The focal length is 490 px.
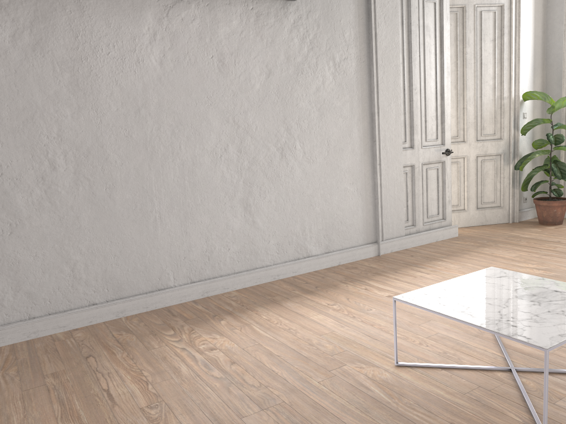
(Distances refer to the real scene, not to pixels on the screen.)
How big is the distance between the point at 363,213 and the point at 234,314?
192cm

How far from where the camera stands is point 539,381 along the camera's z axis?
7.99 feet

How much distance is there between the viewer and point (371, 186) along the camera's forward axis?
16.3ft

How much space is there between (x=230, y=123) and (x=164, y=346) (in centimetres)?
190

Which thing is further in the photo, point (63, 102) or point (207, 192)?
point (207, 192)

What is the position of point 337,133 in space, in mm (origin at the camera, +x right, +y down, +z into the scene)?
(520, -793, 4686)

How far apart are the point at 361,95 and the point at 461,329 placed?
257 cm

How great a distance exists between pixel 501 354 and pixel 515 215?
13.2 ft

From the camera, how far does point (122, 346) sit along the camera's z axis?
3197 millimetres

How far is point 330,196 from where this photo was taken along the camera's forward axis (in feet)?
15.5

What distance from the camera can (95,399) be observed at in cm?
254

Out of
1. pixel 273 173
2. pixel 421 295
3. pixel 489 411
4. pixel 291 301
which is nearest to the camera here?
pixel 489 411

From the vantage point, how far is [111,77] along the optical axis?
3.56 m

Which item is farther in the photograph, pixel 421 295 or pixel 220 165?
pixel 220 165

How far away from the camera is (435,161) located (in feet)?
17.9

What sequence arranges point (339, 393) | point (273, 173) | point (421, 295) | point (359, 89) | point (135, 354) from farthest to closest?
1. point (359, 89)
2. point (273, 173)
3. point (135, 354)
4. point (421, 295)
5. point (339, 393)

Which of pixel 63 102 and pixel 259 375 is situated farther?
pixel 63 102

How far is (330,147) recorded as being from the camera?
15.3ft

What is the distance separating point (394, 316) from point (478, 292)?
1.51 feet

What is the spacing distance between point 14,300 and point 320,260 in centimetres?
258

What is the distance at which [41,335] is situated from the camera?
3.46 metres

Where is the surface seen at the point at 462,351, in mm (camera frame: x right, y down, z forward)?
(1029, 777, 2813)

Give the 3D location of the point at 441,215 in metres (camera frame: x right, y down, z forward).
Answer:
(1.82, -0.01, 5.64)
